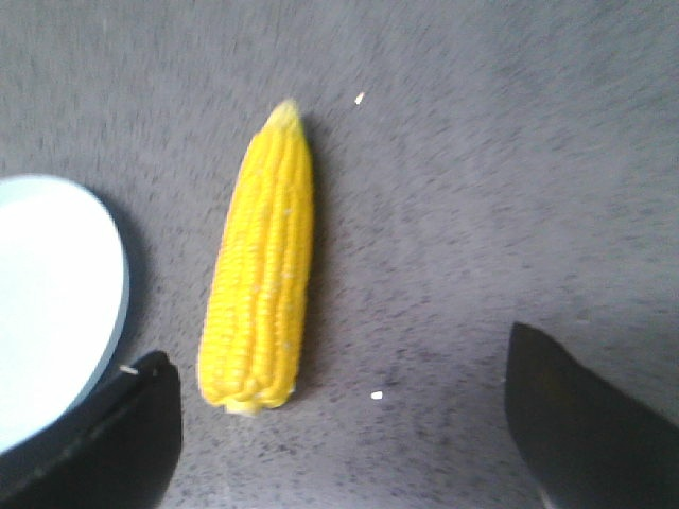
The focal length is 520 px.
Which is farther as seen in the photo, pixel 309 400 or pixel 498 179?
pixel 498 179

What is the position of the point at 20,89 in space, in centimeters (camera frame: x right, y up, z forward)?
(-25.3, 12.3, 42.3)

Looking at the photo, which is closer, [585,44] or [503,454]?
[503,454]

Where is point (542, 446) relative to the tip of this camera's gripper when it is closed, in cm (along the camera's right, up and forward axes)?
(3.7, -0.7, -1.5)

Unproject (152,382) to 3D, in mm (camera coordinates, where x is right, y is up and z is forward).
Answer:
(-35, -27, 100)

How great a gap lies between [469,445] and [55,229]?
28.7 centimetres

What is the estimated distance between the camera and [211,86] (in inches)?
14.99

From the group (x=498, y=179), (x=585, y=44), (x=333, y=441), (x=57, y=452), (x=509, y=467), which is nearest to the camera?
(x=57, y=452)

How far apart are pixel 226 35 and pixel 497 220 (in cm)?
25.1

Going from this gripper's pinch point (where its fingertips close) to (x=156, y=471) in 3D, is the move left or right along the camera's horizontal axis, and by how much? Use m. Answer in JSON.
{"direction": "left", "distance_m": 0.038}

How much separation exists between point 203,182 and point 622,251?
0.249 meters

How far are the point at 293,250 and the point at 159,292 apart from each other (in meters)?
0.102

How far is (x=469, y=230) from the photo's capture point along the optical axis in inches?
11.46

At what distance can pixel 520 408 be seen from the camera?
0.111 metres

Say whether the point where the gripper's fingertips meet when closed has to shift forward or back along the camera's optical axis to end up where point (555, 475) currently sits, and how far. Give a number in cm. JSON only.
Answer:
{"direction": "back", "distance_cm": 2.0}

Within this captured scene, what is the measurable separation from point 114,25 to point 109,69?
49 mm

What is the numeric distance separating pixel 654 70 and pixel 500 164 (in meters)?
0.107

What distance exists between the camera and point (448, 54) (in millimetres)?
347

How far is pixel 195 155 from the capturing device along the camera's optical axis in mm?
356

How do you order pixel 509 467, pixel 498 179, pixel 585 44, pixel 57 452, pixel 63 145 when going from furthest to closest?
pixel 63 145, pixel 585 44, pixel 498 179, pixel 509 467, pixel 57 452

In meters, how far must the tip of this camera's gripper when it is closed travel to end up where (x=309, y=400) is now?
0.163

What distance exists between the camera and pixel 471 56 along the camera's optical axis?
1.122 ft

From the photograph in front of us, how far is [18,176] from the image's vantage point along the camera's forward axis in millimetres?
383

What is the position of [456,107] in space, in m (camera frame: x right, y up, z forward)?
(0.075, 0.084, 0.327)

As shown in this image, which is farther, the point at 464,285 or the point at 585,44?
the point at 585,44

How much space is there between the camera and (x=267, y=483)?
0.258m

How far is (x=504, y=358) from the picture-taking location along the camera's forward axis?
25.9cm
